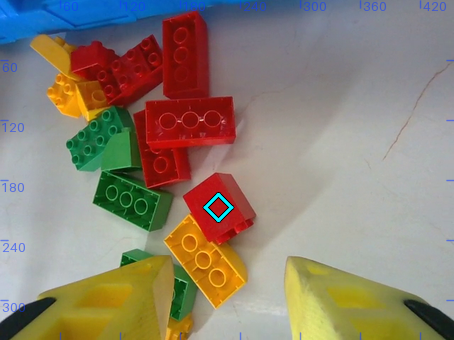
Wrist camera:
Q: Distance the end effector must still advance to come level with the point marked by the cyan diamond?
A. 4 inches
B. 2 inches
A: A
